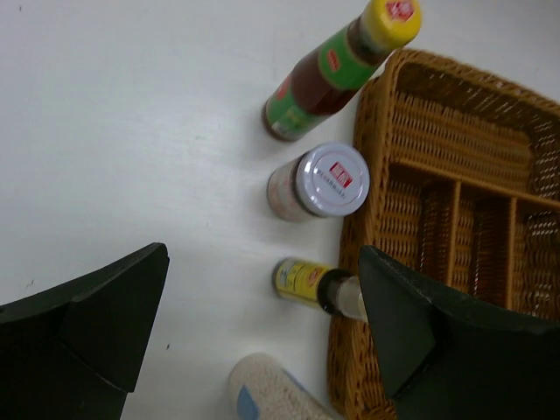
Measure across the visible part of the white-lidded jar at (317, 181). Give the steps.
Actual size ~ 5.5 cm
Endpoints: (313, 148), (322, 217)
Size in the image = sqrt((322 - 313)**2 + (217 - 148)**2) = 70 px
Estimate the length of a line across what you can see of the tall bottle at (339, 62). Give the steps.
Actual size ~ 4.1 cm
Endpoints: (321, 44), (362, 85)
Size in the image = sqrt((362 - 321)**2 + (85 - 44)**2) = 58 px
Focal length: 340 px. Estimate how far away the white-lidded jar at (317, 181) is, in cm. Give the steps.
Depth = focal length * actual size / size in the image = 340 * 5.5 / 70 = 26.7 cm
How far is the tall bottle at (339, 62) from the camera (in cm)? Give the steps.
Depth = focal length * actual size / size in the image = 340 * 4.1 / 58 = 24.0 cm
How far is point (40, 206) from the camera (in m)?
0.292
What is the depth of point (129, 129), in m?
0.319
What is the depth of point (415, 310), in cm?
8.8
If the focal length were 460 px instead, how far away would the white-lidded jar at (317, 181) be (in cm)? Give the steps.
Depth = focal length * actual size / size in the image = 460 * 5.5 / 70 = 36.1 cm
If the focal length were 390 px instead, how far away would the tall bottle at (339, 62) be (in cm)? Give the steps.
Depth = focal length * actual size / size in the image = 390 * 4.1 / 58 = 27.6 cm
